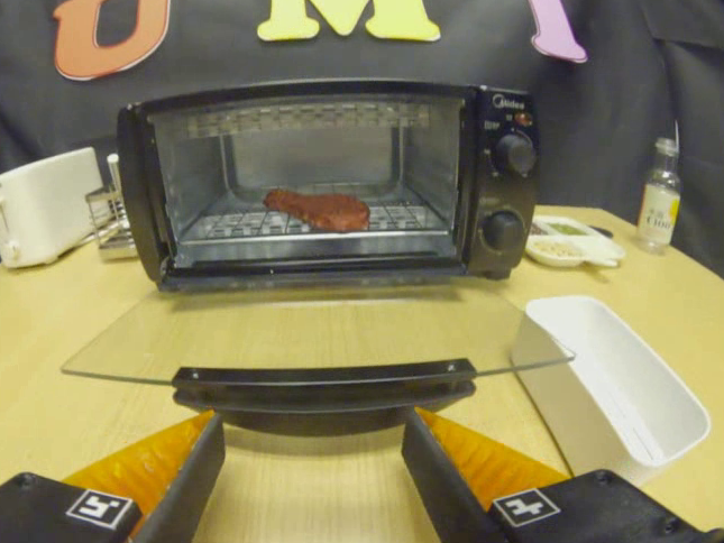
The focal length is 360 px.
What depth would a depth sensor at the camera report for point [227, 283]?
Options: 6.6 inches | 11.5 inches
11.5 inches
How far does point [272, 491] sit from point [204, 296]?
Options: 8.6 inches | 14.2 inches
8.6 inches
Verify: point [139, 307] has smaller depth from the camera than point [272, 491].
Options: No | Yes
No
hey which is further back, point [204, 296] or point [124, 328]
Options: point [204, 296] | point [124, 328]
point [204, 296]
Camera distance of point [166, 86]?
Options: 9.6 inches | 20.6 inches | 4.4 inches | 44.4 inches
20.6 inches
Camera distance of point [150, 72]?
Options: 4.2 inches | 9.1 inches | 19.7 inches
19.7 inches
